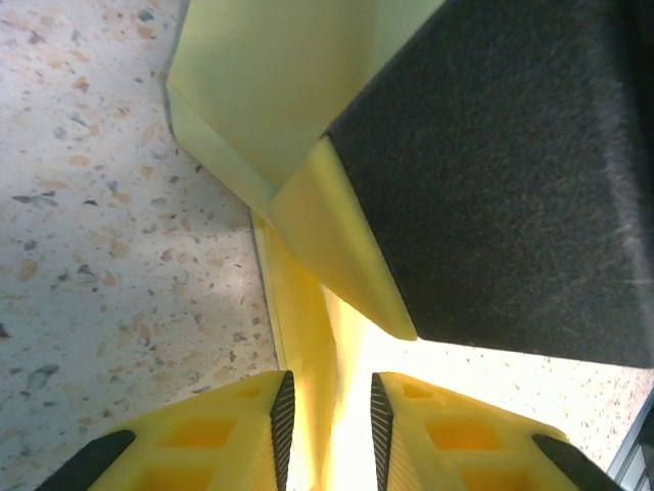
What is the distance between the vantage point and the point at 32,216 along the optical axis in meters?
0.078

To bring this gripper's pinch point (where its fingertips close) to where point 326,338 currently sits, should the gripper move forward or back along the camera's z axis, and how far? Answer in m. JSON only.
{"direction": "forward", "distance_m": 0.023}

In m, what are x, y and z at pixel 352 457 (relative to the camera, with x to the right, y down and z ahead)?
(0.008, 0.067, 0.125)

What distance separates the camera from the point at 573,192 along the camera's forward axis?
0.152 ft

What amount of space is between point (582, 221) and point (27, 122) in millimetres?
96

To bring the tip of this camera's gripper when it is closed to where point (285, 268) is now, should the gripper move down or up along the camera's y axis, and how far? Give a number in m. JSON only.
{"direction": "up", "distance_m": 0.028}

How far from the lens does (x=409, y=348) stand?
136 millimetres

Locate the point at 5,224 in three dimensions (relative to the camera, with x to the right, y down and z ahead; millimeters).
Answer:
(-62, -4, 75)

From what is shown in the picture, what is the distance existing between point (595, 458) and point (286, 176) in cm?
24.1

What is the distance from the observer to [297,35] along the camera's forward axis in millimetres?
106

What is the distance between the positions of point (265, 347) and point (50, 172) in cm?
6.4

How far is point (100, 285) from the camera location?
85 mm

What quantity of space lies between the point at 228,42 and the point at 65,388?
3.39 inches

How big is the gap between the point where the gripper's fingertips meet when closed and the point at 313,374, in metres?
0.023

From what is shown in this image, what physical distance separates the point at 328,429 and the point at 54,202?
9.4cm

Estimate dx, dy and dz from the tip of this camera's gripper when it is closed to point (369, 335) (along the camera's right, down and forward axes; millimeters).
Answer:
(12, -6, 32)

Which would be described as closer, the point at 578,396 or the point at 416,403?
the point at 416,403

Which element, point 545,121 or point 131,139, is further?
point 131,139

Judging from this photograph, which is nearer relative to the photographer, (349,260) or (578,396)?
(349,260)

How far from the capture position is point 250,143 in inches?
3.97

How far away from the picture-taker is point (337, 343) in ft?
0.390

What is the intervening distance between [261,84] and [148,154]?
0.034 meters

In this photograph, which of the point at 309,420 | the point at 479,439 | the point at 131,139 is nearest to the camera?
the point at 479,439

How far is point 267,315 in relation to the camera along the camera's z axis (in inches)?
4.19

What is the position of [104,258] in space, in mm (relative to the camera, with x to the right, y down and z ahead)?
(-48, 3, 85)

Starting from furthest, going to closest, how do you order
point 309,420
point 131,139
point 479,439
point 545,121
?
point 309,420, point 131,139, point 479,439, point 545,121

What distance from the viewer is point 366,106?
49mm
